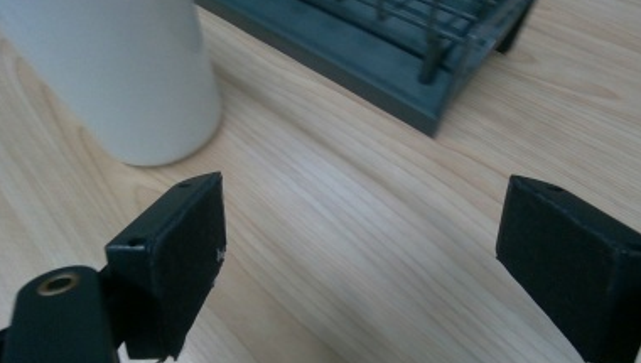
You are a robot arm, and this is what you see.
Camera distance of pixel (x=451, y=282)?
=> 15.1cm
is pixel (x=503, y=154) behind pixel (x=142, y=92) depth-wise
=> yes
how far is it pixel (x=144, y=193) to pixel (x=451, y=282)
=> 14.7cm
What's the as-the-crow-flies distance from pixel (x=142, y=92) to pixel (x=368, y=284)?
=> 12.2cm
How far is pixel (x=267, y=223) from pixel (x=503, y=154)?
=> 12.5cm
